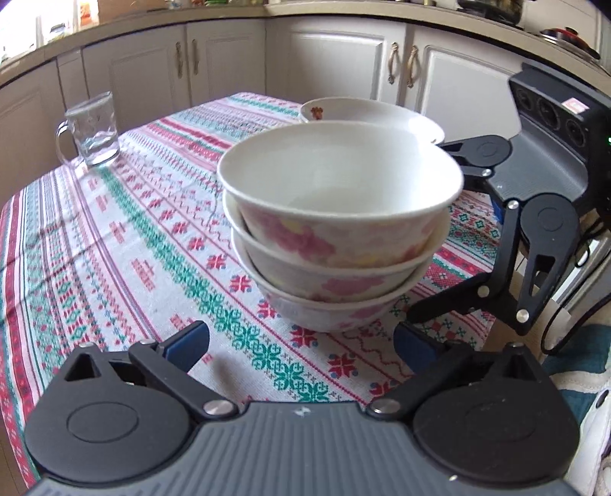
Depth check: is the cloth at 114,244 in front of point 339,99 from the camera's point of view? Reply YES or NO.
YES
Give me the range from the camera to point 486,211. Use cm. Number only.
25.3
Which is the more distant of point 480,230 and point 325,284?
point 480,230
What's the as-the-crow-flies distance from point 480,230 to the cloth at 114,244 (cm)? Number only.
33.2
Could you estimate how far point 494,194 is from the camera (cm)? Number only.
15.9
